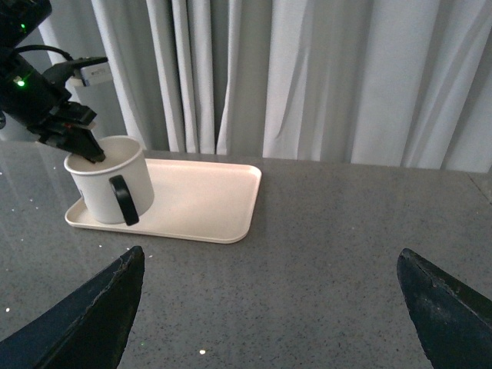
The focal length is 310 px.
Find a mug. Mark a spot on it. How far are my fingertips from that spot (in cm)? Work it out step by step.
Where the fingertips would meet: at (270, 256), depth: about 10.0 cm
Mug: at (115, 186), depth: about 39.8 cm
Ahead = object depth - fingertip depth = 39.8 - 10.0 = 29.8 cm
Right of the fingertips: about -17.8 cm
Down from the fingertips: about -2.5 cm
Straight-line distance = sqrt(ahead^2 + right^2 + down^2) = sqrt(29.8^2 + (-17.8)^2 + (-2.5)^2) = 34.8 cm
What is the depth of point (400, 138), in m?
0.589
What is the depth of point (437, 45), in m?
0.494
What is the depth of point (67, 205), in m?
0.537
